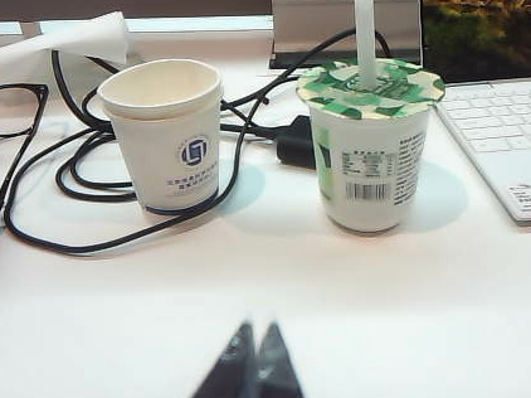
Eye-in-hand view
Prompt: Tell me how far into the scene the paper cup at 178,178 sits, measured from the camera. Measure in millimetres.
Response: 369 mm

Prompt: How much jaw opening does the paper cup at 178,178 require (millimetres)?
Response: 65 mm

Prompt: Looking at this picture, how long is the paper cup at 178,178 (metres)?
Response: 0.101 m

